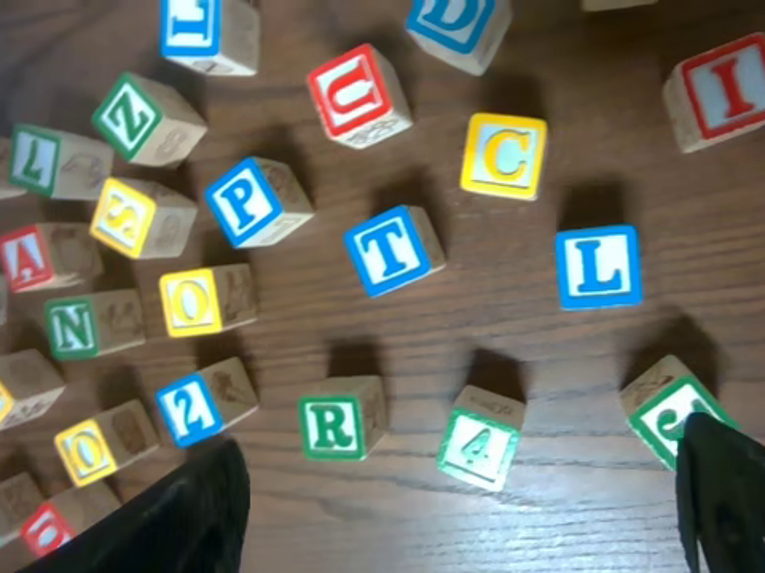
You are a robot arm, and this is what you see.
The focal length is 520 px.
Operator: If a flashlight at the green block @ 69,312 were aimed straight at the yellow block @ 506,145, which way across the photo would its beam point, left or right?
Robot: Right.
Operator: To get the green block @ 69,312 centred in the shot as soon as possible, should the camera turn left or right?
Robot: Left.
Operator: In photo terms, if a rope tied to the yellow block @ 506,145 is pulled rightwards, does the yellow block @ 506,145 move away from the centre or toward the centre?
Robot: Away from the centre.
